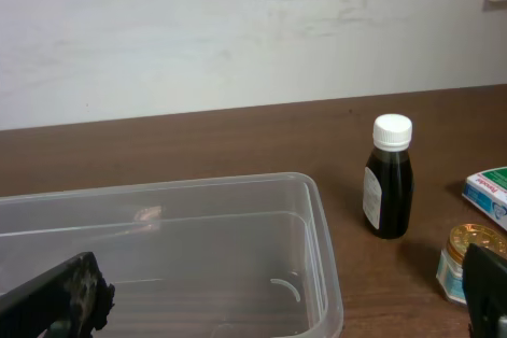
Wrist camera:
What distance separates the gold-lidded jar located at <469, 234> from the camera, in mm? No need to be exact. Return JSON. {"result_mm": 257}
How much further along its pointing direction must the tool tip go to reach the level of the printed label located at <371, 185>, in mm? No need to be exact. Return JSON. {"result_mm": 201}
can u tell if the gold-lidded jar located at <469, 234> is left or right of gripper
Return JSON. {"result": "right"}
Give me the side offset to the printed label located at <371, 185>, measured from the fingertips. Report lengths in mm. No need to be exact. Return JSON. Use signs: + is right. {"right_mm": 94}
